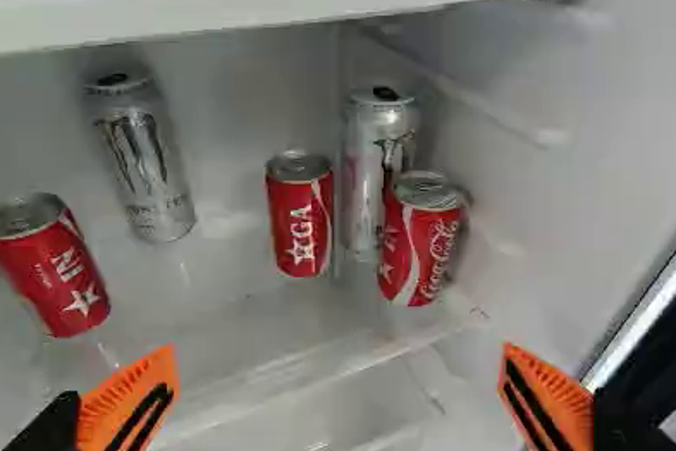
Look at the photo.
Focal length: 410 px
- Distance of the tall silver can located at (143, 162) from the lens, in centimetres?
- Its depth is about 35.5 cm.
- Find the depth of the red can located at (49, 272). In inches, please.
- About 11.2 in.
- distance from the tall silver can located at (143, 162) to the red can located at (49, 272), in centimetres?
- Roughly 12.2 cm.
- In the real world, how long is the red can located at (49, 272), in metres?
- Roughly 0.108 m.
